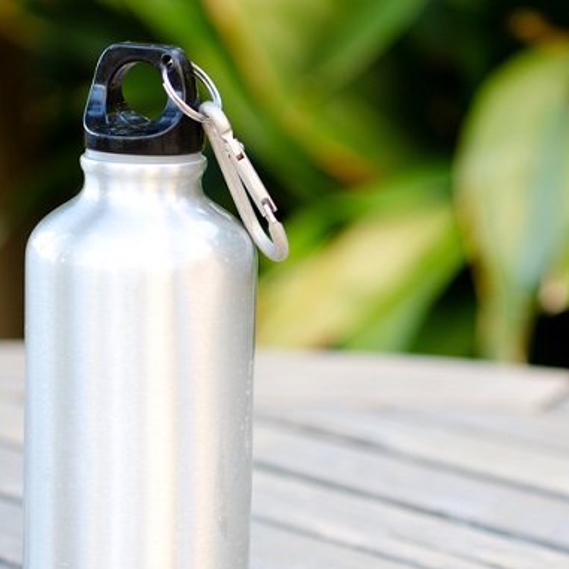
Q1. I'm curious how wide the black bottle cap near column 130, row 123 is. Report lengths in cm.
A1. Roughly 3.9 cm.

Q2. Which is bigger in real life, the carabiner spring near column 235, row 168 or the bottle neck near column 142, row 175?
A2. The carabiner spring.

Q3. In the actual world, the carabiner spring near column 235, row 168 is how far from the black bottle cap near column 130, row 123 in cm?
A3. Roughly 4.3 cm.

